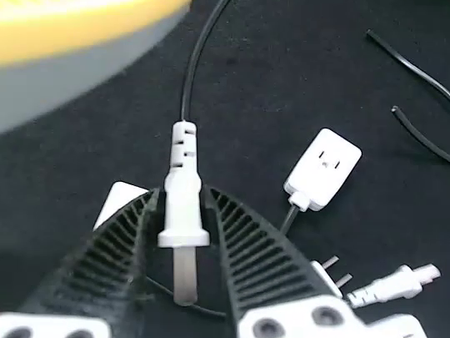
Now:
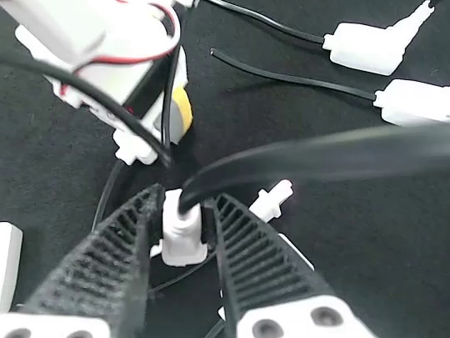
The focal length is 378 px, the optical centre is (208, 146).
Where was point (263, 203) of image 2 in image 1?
[404, 278]
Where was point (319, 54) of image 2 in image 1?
out of view
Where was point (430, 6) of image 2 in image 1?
out of view
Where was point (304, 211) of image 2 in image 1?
[435, 302]
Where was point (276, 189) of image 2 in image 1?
[421, 269]
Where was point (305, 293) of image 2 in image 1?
on the gripper
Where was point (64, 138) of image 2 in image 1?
[223, 136]
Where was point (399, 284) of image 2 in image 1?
out of view
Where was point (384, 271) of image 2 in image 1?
out of view
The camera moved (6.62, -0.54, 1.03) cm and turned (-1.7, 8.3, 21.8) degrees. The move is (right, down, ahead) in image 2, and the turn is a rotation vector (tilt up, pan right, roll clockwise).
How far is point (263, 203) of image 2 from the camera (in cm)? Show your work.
Match in image 1: (404, 278)
Lens distortion: small
With the camera's turn undone = (404, 278) rotated by (1.7, -8.3, -21.8) degrees = (369, 191)
Parallax in x = 369 - 263 = 106 px
Pixels from centre = 369 - 208 = 161 px
Depth = (focal length * move right - pixels from centre * move ahead) / parallax = (378 * 6.62 - 161 * 1.03) / 106 = (2502.36 - 165.83) / 106 = 2336.53 / 106 = 22.0 cm
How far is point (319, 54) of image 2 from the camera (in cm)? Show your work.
Match in image 1: out of view, so can't triangulate
Depth ~ 29.8 cm
